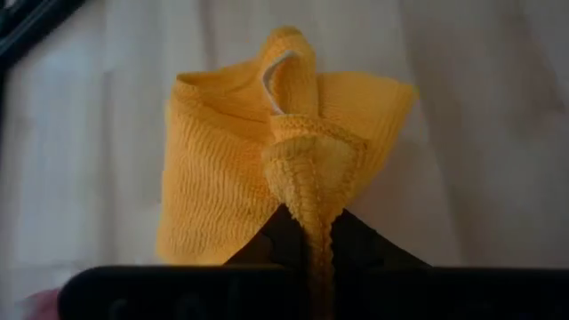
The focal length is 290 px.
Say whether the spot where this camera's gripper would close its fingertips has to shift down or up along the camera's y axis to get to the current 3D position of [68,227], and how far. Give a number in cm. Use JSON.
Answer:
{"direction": "down", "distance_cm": 4.3}

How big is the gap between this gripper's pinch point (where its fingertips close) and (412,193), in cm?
5.6

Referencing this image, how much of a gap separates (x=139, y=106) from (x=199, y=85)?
0.168 meters

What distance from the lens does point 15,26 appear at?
392 mm

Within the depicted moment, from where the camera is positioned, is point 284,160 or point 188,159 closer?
point 284,160

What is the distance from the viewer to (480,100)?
0.129m

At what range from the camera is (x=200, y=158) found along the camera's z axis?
105 mm

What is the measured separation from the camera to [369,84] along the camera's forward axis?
4.05 inches

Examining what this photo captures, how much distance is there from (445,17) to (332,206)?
0.122m

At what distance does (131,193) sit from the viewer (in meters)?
0.236

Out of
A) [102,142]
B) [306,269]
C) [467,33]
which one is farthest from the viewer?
[102,142]

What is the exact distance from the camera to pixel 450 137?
132mm

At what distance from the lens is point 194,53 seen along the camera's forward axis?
22.8cm

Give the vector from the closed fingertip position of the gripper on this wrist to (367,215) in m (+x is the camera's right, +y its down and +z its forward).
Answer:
(0.030, 0.008, 0.034)

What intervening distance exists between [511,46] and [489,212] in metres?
0.074

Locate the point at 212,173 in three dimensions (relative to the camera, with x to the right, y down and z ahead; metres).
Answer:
(-0.027, 0.004, 0.104)

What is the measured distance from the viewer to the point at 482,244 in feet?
0.393

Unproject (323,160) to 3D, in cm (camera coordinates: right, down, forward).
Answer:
(1.1, -0.1, 8.5)

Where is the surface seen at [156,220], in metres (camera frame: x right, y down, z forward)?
(-0.098, 0.043, 0.216)

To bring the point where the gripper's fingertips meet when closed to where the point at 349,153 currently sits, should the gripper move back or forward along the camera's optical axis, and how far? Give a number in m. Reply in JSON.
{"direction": "back", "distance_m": 0.023}

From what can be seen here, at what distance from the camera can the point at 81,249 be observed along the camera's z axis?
0.839 feet

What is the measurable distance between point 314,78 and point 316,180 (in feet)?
0.135

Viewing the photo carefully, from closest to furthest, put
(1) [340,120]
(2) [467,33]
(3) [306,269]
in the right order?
(3) [306,269] < (1) [340,120] < (2) [467,33]

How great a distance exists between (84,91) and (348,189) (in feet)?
1.075

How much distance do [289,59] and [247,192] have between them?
0.051 m

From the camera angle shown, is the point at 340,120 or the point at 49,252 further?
the point at 49,252
